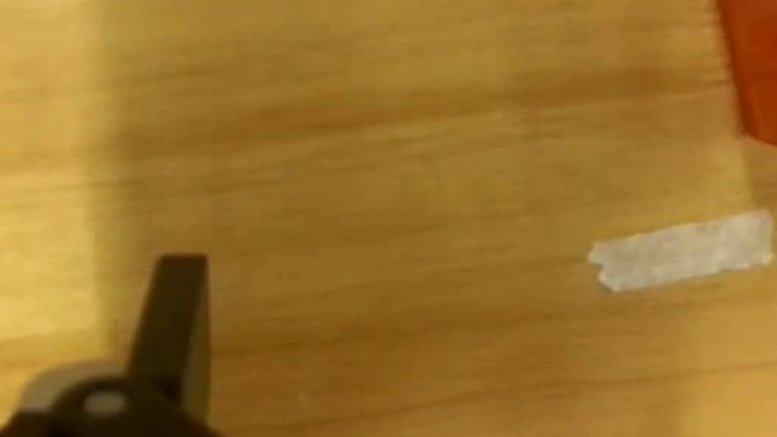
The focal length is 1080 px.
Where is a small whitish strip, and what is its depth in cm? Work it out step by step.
Pixel: (708, 247)
Edges: (601, 268), (772, 235)
Size in the image = √((772 - 601)² + (268 - 235)²) = 174 px
True size ≈ 3.9 cm
Distance = focal length × true size / size in the image = 1080 × 3.9 / 174 = 24.2 cm
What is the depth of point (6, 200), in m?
0.244
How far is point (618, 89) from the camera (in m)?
0.237
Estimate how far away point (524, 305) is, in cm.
24.8
